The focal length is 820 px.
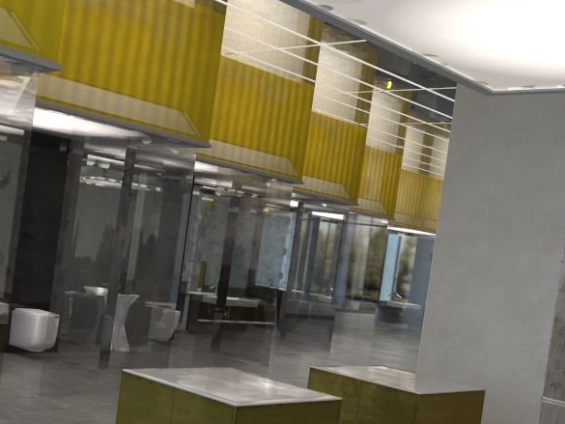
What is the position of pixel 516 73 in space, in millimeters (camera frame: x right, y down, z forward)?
(1896, -1162, 7921)

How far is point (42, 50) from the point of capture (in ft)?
25.1

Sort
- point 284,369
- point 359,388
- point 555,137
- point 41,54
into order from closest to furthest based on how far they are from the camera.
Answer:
point 41,54 → point 359,388 → point 555,137 → point 284,369

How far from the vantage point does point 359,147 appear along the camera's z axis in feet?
74.4

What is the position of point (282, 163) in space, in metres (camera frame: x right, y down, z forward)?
(-0.04, -0.97, 17.33)

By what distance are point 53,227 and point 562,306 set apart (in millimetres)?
7942

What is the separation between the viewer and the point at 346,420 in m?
9.39

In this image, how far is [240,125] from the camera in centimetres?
1616

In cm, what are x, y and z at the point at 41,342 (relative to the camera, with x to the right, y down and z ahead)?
(-400, 220, 1343)

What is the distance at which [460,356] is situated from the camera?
39.6 feet

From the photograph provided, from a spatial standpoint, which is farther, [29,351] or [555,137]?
[29,351]

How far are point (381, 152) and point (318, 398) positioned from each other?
19676 mm

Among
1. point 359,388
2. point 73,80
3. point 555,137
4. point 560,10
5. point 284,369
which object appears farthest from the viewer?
point 284,369

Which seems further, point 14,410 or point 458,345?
point 458,345

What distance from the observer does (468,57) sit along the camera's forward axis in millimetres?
7452

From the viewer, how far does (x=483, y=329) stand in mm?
11948

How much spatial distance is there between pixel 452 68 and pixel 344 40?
6.48m

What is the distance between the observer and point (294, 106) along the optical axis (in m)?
17.5

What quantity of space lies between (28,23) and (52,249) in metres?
7.56

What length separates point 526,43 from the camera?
693 centimetres

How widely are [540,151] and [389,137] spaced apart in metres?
12.5

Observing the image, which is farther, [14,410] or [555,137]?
[555,137]

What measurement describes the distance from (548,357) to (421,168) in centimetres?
1965
